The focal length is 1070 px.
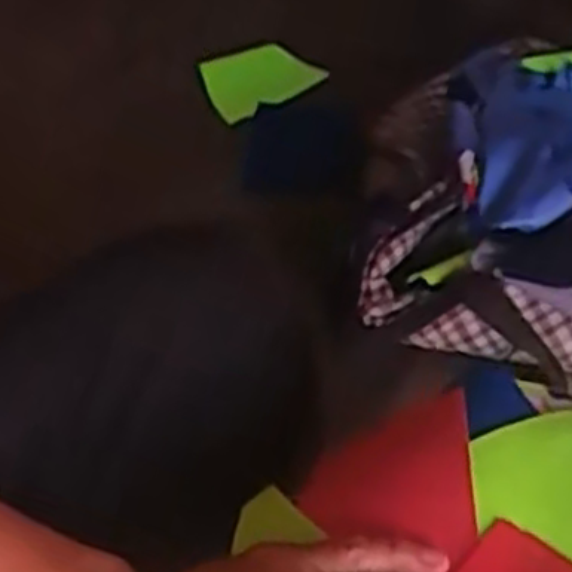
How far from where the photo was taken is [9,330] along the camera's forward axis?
1318 millimetres

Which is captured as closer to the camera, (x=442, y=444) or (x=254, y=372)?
(x=442, y=444)

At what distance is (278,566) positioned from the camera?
16.05 inches

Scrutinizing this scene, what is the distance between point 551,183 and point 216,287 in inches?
14.95

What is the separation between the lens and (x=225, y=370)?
115.5 cm

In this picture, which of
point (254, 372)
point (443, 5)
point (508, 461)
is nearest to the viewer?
point (508, 461)

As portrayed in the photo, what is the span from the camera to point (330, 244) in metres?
1.027

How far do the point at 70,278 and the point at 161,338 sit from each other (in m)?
0.170

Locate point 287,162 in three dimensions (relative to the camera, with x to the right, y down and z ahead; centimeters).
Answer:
(0.3, -13.3, 116.8)

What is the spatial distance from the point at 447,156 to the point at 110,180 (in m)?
0.435

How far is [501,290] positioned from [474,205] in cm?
9.7

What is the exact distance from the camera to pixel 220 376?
1.170 metres

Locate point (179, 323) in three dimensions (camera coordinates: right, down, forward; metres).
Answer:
(-0.115, 0.041, 1.172)

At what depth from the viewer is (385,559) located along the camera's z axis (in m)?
0.407

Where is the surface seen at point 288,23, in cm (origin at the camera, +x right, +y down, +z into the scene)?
(0.7, -38.1, 158.8)

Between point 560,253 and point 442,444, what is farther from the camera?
point 560,253

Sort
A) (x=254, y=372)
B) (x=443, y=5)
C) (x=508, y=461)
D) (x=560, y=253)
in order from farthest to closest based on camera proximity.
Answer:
(x=443, y=5)
(x=254, y=372)
(x=560, y=253)
(x=508, y=461)

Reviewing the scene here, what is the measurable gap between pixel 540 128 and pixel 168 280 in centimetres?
42.5

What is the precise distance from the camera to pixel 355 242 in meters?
1.003

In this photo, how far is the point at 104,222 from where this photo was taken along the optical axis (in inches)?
49.94

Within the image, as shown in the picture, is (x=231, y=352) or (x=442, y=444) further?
(x=231, y=352)

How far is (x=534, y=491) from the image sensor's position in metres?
0.433

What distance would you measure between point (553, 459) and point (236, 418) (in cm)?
73.6
